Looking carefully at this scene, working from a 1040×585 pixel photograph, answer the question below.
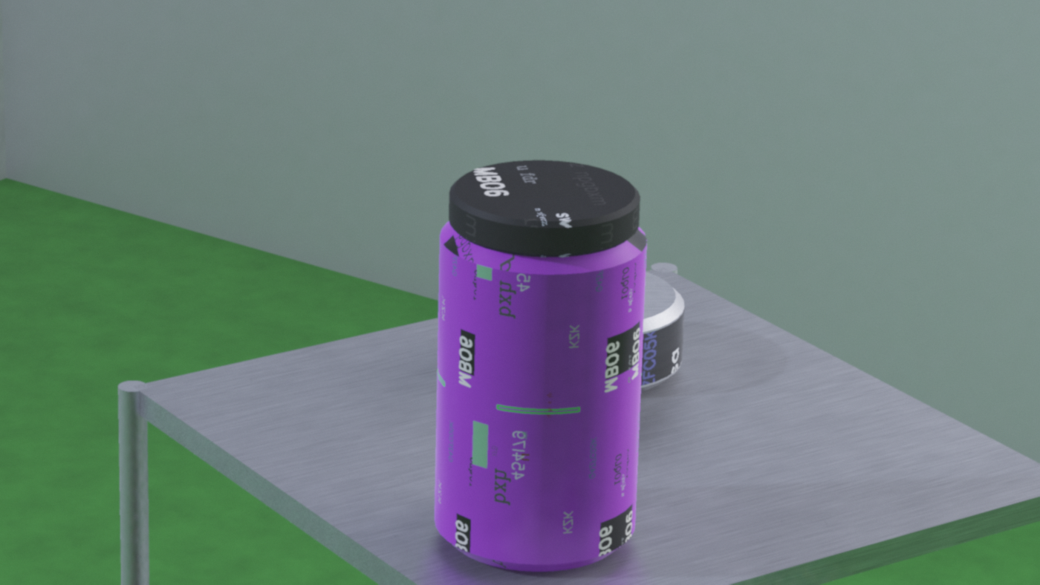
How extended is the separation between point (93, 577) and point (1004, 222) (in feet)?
3.930

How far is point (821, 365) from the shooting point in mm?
1665

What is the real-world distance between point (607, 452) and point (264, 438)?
0.195m

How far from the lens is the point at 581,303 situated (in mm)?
1409

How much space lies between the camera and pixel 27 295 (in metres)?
5.012

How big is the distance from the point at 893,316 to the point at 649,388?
9.843 feet

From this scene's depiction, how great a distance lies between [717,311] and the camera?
1.724 m

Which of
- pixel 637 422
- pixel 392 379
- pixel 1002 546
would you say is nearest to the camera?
pixel 637 422

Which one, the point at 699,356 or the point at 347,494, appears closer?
the point at 347,494

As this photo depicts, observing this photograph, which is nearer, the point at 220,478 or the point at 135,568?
the point at 135,568

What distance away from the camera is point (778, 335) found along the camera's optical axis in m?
1.698

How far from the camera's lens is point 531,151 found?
15.957 ft

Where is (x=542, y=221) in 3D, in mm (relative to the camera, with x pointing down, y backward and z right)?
(-27, -1399, 9)

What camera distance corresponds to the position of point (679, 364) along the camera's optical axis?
64.79 inches

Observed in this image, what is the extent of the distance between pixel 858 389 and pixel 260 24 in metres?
3.501

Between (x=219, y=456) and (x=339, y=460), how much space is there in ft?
0.175

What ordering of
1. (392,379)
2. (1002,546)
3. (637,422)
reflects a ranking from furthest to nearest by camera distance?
(1002,546), (392,379), (637,422)

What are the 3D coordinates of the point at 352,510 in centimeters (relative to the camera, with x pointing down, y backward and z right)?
(9.0, -150.4, -6.9)

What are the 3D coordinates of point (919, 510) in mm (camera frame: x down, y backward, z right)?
(91, -1519, 167)

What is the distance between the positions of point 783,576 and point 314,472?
211mm

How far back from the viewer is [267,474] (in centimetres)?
153.6

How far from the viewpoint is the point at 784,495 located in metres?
1.530

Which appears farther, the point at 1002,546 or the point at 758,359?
the point at 1002,546
